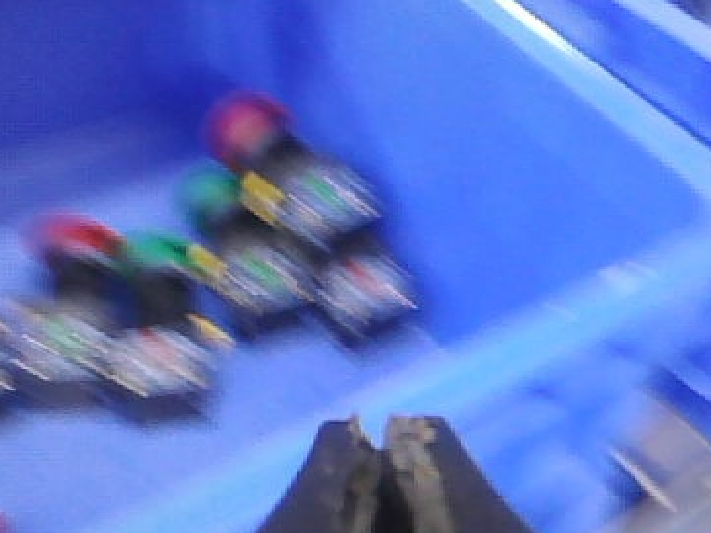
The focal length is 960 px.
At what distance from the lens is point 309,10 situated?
16.35 inches

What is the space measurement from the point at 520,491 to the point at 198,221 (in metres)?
0.21

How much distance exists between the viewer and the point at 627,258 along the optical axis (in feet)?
0.98

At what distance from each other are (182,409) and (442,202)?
130 mm

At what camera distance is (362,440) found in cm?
11.5

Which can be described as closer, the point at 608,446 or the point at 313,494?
the point at 313,494

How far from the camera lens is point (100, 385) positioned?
1.234 ft

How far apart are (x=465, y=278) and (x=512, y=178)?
6.0 centimetres

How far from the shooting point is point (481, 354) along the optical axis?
8.62 inches

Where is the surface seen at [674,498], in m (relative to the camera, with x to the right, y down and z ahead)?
(0.119, 0.086, 0.357)

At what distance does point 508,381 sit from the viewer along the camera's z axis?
0.22 m

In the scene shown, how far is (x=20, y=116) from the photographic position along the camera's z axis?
1.493 feet

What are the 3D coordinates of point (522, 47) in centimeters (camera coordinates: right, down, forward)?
(5.4, -7.1, 31.1)

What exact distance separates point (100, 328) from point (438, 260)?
0.14 m

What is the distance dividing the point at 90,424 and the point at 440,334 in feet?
0.49

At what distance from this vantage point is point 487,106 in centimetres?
33.5

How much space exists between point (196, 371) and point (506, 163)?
142 millimetres

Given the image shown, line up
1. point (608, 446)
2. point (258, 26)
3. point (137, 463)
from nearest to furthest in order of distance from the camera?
1. point (608, 446)
2. point (137, 463)
3. point (258, 26)

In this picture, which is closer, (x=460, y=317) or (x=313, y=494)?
(x=313, y=494)

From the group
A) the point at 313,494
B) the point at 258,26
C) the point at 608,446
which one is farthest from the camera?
the point at 258,26

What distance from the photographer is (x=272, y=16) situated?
1.460 ft

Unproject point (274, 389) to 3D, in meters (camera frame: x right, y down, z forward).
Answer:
(-0.033, 0.051, 0.398)

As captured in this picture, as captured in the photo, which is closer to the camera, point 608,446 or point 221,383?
point 608,446
